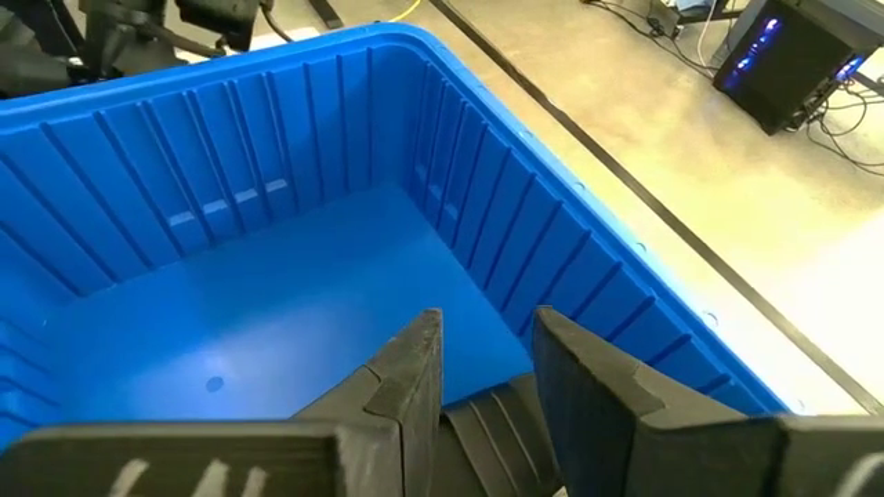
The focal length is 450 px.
Prompt: How far in the gripper's pointing direction does the blue bin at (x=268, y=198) lie beyond the fingertips?
Response: roughly 370 mm

Prompt: Give the lateral move that would center the gripper on the blue bin.
Response: left: 206 mm

